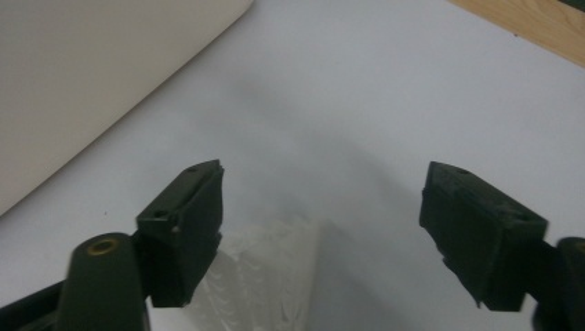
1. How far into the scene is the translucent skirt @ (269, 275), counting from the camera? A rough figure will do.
approximately 5 in
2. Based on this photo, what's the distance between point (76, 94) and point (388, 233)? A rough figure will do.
approximately 6 in
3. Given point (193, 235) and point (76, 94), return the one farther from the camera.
point (76, 94)
